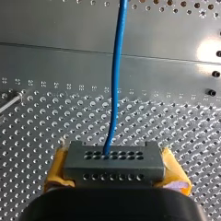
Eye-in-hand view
depth of the spot at column 108, row 71
It's 0.432 meters away.
Compute the depth of the spot at column 133, row 132 in camera coordinates.
About 0.461 meters.
The spot at column 140, row 70 — depth?
0.433 meters or so.
